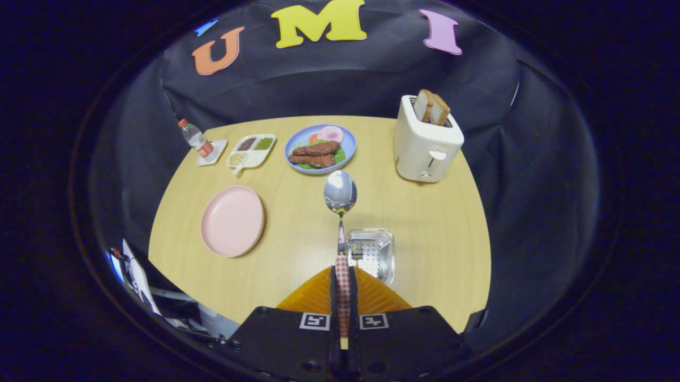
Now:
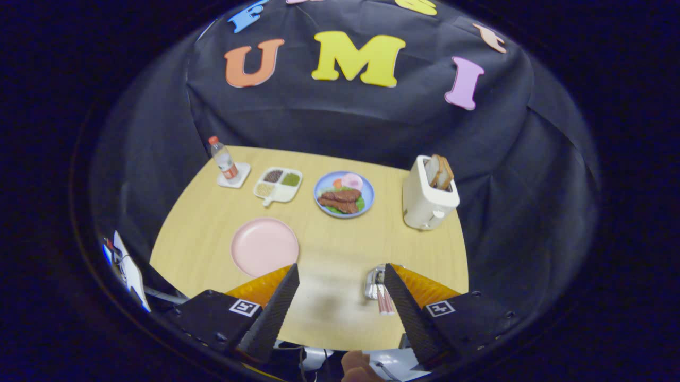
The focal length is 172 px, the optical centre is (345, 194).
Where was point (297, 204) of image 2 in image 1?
[268, 167]
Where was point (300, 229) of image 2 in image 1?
[270, 194]
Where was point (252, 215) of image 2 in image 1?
[225, 186]
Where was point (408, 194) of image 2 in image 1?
[399, 140]
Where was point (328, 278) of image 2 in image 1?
[300, 250]
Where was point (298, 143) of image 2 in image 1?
[276, 111]
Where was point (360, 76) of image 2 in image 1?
[325, 36]
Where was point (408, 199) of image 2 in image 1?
[399, 145]
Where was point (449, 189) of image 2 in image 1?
[448, 124]
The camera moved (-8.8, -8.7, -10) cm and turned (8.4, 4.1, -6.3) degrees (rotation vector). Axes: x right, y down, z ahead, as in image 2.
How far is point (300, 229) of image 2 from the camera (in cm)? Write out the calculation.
Same point in image 1: (270, 194)
Lens distortion: too large to triangulate
Depth by eye ≈ 49.1 cm
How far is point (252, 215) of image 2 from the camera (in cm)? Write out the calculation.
Same point in image 1: (225, 186)
Lens distortion: too large to triangulate
Depth by eye ≈ 50.4 cm
